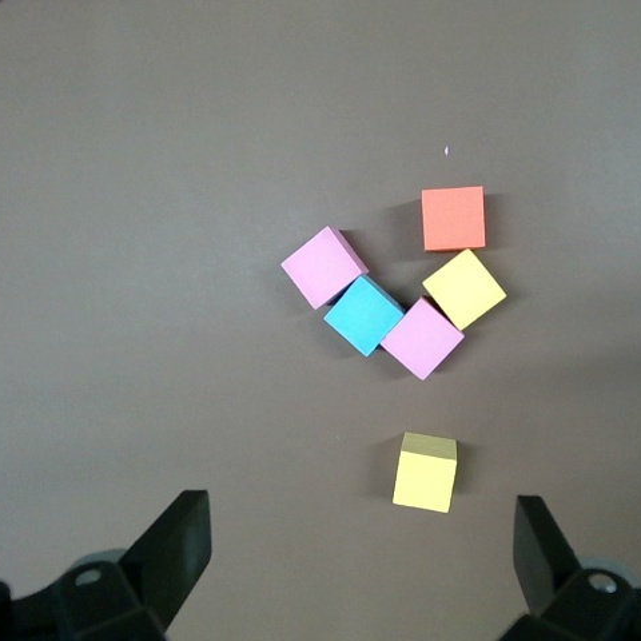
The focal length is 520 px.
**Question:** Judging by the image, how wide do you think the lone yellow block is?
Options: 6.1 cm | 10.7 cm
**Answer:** 6.1 cm

